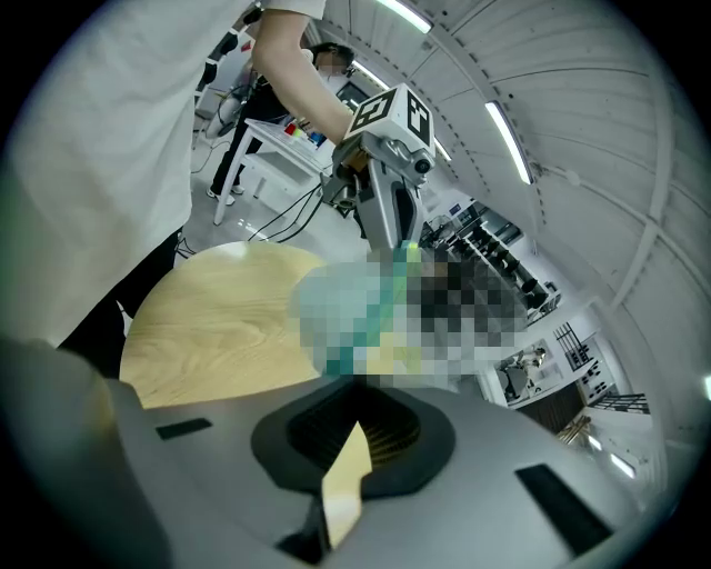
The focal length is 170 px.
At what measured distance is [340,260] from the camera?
2.149 meters

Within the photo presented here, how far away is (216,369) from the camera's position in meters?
0.163

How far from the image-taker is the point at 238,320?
0.716ft

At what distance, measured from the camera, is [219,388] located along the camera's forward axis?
155 mm

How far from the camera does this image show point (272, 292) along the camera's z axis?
0.948ft

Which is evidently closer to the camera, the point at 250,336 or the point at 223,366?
the point at 223,366

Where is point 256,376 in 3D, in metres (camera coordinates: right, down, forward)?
(-0.142, 0.121, 0.196)

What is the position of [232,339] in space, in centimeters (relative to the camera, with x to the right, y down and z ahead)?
(-17.6, 7.1, 19.8)

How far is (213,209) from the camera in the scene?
1.056m

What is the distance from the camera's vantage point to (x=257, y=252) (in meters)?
0.311

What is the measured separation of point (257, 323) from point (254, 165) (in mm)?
1105

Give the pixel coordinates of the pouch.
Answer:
(349, 306)

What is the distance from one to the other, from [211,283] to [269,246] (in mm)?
160

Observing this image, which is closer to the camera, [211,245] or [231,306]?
[231,306]

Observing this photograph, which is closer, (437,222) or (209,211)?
(209,211)

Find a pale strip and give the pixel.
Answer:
[347, 467]

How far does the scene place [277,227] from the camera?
1532 mm

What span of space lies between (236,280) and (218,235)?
1.194 metres

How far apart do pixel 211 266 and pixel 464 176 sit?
6067 mm
